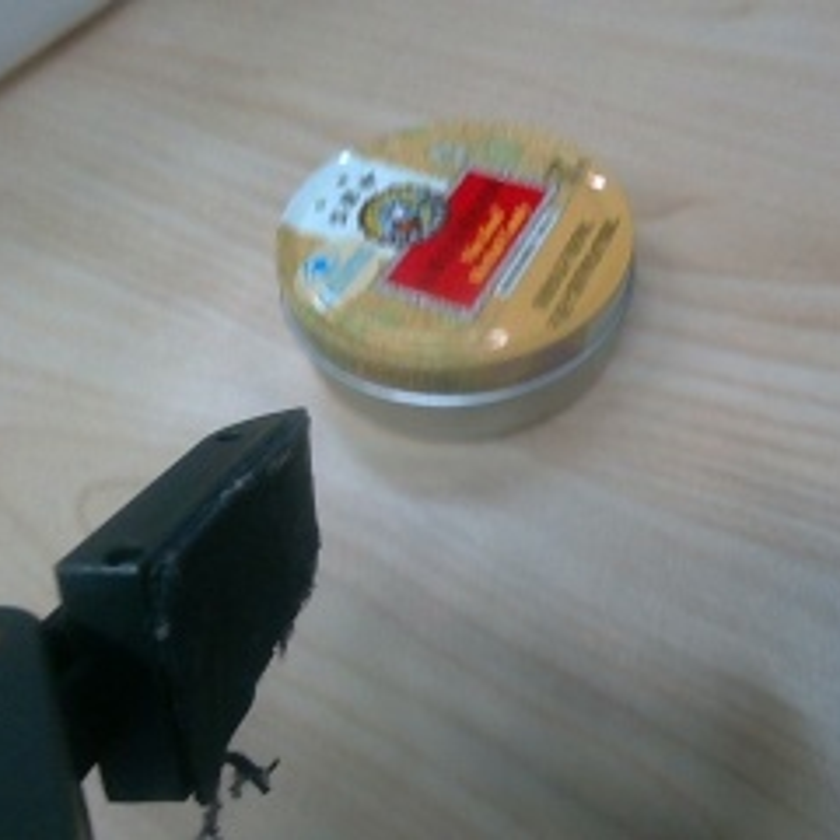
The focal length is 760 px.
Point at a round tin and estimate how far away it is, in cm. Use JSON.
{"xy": [456, 232], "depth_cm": 14.8}
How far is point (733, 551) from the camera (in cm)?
13.4
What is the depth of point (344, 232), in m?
0.149
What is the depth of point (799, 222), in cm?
18.4
